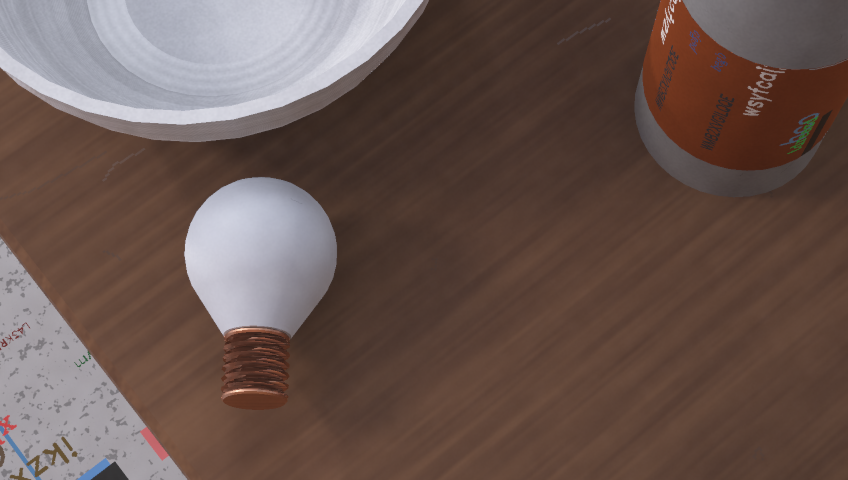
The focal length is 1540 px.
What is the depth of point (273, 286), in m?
0.311
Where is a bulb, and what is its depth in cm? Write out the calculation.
Pixel: (259, 279)
Edge pixels: (186, 267), (310, 312)
Size in the image = sqrt((310 - 186)**2 + (312 - 267)**2) = 132 px
Physical size ~ 2.7 cm
Distance = focal length * physical size / size in the image = 1540 * 2.7 / 132 = 31.5 cm
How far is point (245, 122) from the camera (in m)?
0.308
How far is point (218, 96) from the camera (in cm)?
35.1
